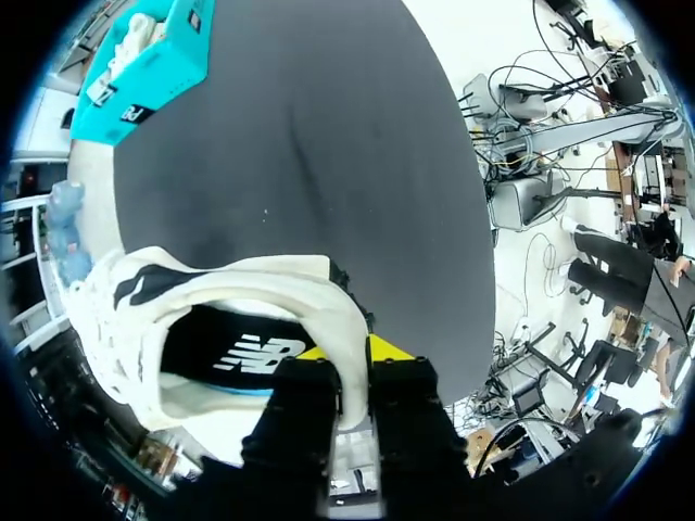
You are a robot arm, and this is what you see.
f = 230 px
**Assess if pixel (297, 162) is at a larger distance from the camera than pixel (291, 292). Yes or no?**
Yes

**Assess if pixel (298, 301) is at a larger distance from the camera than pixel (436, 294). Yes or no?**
No

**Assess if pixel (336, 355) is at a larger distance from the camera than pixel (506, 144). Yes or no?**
No

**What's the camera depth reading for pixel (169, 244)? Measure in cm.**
Pixel (169, 244) appears at a camera distance of 31.0 centimeters.

